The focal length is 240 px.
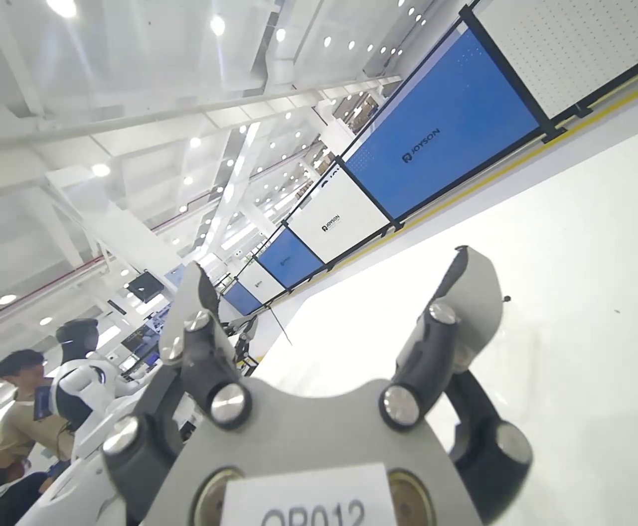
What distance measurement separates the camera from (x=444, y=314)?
0.076 meters

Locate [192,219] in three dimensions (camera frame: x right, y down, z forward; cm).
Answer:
(-328.1, -82.4, 559.6)

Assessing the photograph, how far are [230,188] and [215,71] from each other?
235.5 cm

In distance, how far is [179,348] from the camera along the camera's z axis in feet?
0.255

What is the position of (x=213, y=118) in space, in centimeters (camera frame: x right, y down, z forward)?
(-204.9, -252.0, 415.1)

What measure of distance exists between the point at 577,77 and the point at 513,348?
216.9 cm

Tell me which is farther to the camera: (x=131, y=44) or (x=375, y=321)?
(x=131, y=44)

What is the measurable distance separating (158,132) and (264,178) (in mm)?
2339

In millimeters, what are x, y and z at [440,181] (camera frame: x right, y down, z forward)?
(1165, -696, 2201)

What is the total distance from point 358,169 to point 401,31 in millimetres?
5244

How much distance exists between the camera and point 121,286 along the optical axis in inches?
188.52

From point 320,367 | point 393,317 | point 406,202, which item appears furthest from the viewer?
point 406,202

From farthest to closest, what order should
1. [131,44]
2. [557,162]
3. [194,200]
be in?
[194,200], [131,44], [557,162]

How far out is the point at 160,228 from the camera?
203.88 inches

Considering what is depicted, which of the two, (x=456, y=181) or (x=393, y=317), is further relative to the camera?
(x=456, y=181)

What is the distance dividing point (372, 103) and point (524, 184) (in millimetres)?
5259

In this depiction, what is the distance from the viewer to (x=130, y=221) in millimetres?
3667

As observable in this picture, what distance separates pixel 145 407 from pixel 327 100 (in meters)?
6.517

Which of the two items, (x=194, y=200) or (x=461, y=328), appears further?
(x=194, y=200)

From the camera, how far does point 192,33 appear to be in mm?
3253

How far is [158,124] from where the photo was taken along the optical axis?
3711mm

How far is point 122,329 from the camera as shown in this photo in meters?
4.536

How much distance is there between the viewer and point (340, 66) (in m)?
5.361
